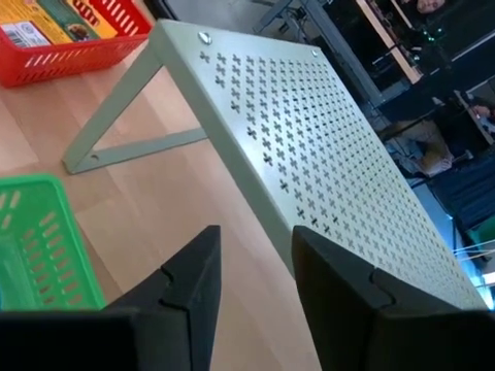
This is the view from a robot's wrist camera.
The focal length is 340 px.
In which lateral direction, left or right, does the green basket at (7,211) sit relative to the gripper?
Left!

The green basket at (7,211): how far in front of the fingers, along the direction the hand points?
I'd say 8.1 centimeters.

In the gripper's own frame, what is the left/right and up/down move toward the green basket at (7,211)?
Shift 14.0 centimeters left and 2.8 centimeters down.

